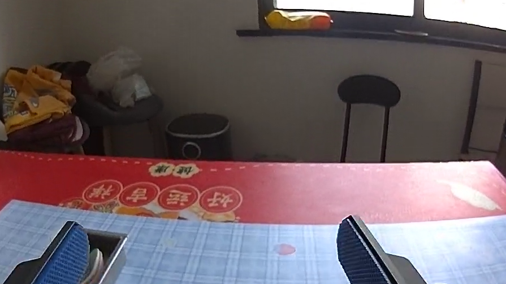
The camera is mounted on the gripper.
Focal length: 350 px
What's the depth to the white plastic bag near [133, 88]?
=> Approx. 118.9 cm.
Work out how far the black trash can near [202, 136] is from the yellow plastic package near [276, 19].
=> Approx. 52.5 cm.
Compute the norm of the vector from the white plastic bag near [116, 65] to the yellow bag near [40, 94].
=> Approx. 28.6 cm.
